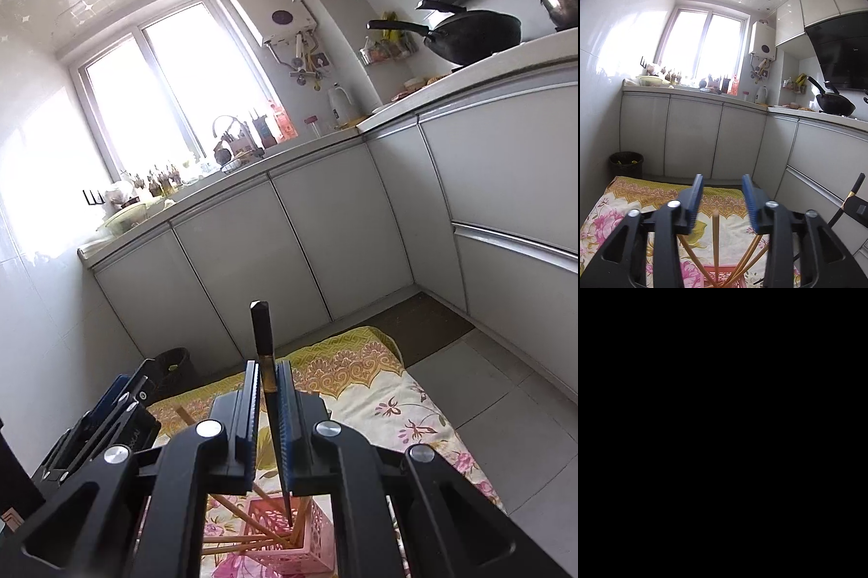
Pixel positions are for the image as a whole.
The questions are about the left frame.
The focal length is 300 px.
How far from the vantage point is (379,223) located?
3.730 feet

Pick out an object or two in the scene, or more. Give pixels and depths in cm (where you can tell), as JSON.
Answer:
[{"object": "pink lattice holder", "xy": [300, 542]}, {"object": "floral cloth", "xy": [412, 403], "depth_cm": 42.3}, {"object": "black chopstick", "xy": [263, 340], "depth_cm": 11.8}]

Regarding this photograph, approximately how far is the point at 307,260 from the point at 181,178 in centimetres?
93.6

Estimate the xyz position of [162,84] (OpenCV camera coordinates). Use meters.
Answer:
(-0.751, -1.272, 1.402)

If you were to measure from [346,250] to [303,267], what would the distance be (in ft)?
0.606

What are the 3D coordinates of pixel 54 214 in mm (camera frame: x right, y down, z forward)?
(-913, -301, 887)

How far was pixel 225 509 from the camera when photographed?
14.24 inches

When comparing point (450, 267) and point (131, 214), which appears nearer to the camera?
point (450, 267)

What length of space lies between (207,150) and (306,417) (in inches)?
69.45

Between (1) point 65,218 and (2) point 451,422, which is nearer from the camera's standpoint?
(2) point 451,422

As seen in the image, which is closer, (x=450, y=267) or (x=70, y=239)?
(x=450, y=267)

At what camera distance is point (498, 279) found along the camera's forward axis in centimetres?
64.3

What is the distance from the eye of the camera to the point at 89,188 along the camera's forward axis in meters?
1.227

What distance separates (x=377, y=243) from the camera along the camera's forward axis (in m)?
1.161

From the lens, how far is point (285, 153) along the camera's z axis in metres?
1.015

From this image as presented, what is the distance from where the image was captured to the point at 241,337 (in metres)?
1.199

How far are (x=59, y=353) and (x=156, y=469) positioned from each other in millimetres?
917

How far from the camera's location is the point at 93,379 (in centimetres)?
80.1
